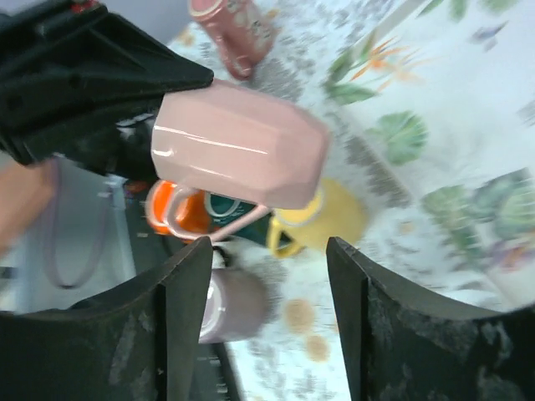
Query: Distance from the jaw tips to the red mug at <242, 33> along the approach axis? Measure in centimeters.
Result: 43 cm more.
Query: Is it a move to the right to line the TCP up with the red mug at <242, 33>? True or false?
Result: false
